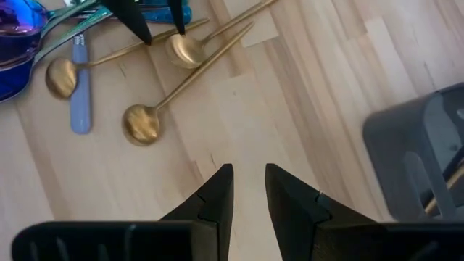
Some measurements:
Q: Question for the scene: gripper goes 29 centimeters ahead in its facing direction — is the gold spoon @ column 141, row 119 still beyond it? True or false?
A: false
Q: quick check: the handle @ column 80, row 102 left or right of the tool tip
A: left
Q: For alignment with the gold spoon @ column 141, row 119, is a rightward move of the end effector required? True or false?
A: false
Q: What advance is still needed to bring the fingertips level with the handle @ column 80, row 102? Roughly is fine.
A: ~5 inches
